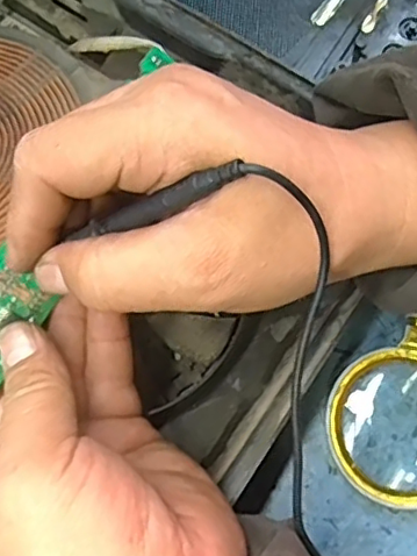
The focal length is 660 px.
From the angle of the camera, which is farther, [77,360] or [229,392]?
[229,392]

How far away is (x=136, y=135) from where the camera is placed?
0.201 metres

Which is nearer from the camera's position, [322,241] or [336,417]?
[322,241]

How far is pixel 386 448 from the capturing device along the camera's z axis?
0.314 metres

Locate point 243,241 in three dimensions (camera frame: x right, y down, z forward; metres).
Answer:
(0.011, -0.012, 0.208)

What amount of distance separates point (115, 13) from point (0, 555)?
27.8cm

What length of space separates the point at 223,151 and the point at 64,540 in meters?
0.123

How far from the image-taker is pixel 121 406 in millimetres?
277

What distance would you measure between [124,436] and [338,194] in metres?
0.128

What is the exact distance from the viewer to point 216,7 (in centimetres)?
38.7

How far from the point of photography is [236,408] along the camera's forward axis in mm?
311

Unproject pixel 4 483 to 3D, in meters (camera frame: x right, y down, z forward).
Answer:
(-0.061, 0.061, 0.217)

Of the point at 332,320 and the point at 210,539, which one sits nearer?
the point at 210,539

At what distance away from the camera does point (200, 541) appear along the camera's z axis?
0.230m

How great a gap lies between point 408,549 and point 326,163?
0.609 feet

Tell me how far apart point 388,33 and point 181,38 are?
12.4 cm

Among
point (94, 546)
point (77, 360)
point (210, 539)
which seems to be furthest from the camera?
point (77, 360)

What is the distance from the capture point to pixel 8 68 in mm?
337

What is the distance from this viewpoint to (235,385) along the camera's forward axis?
0.316 m

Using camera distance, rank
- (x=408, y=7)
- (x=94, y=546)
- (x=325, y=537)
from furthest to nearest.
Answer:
(x=408, y=7)
(x=325, y=537)
(x=94, y=546)

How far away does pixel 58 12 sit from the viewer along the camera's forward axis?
39.2cm

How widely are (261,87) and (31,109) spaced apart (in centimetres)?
11.7

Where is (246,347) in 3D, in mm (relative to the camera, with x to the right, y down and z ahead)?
(19, 32, 321)
